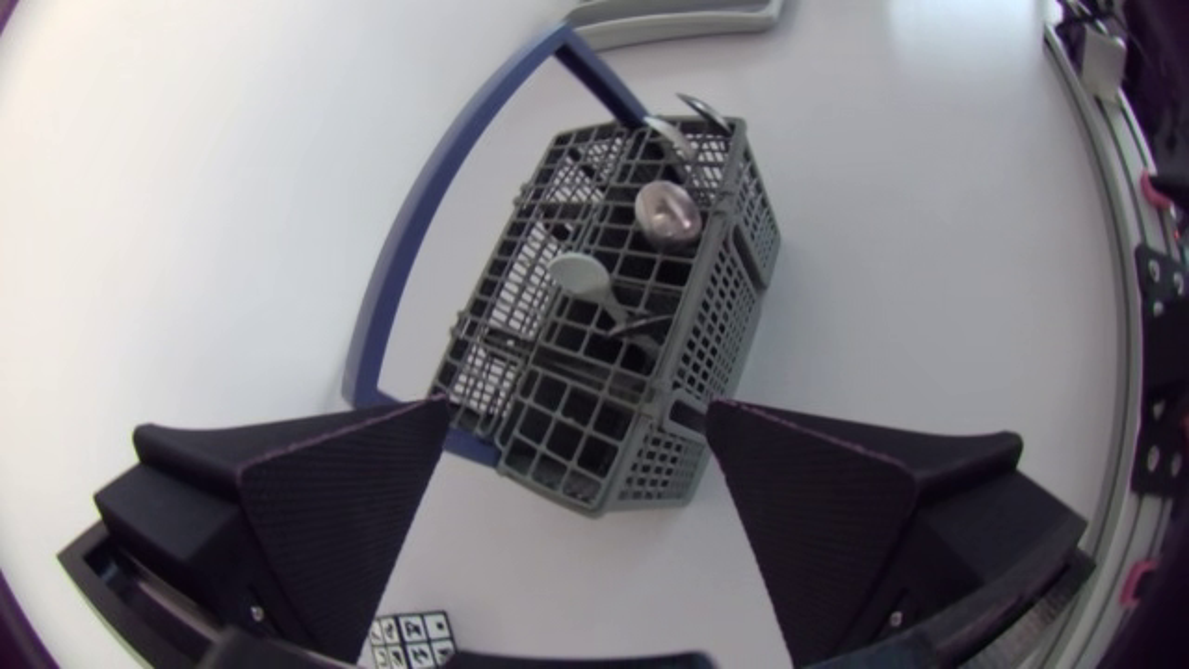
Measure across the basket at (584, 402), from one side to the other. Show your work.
Actual size: about 17.8 cm
Edges: (495, 251), (747, 350)
Size in pixels = sqrt((747 - 495)^2 + (350 - 251)^2) = 271 px
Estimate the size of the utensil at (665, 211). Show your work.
Actual size: about 3.3 cm
Edges: (653, 181), (680, 246)
Size in pixels = sqrt((680 - 653)^2 + (246 - 181)^2) = 70 px
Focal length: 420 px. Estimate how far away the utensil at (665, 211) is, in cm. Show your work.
Depth = focal length * actual size / size in pixels = 420 * 3.3 / 70 = 19.8 cm
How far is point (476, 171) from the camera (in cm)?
60.1
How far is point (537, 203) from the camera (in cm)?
27.3
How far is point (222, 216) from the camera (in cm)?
43.4
